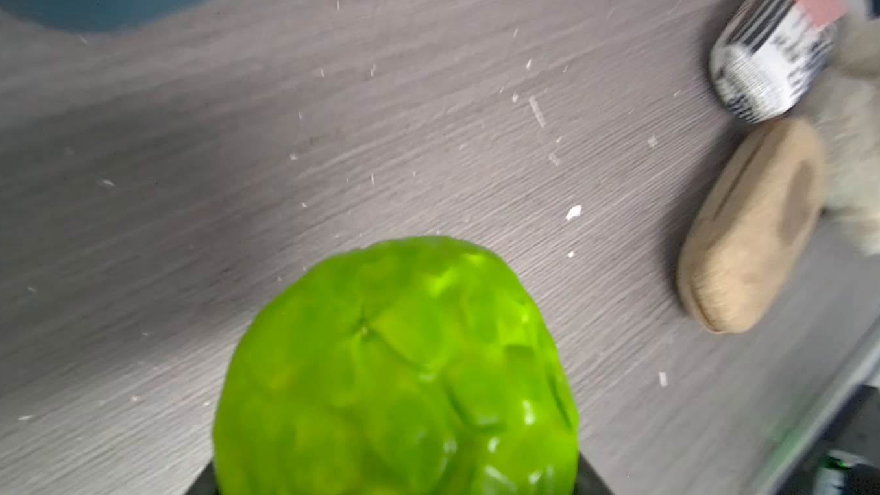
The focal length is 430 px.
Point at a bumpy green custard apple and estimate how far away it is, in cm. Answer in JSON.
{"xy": [395, 437], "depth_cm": 6.2}
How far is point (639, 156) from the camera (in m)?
0.271
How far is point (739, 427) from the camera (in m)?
0.291
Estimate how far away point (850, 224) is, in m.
0.318
